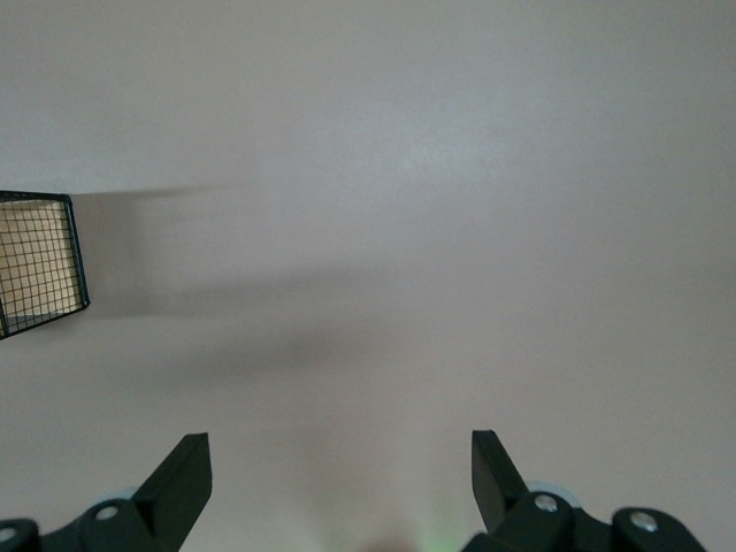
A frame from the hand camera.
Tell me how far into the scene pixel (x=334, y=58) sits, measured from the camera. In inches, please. 22.7 inches.
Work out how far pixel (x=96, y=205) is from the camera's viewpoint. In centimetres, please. 60.5 centimetres.
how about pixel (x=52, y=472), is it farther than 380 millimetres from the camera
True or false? True.
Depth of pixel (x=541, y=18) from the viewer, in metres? 0.568 metres.
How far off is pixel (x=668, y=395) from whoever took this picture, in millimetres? 653 millimetres.
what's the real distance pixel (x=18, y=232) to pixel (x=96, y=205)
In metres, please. 0.094 metres.
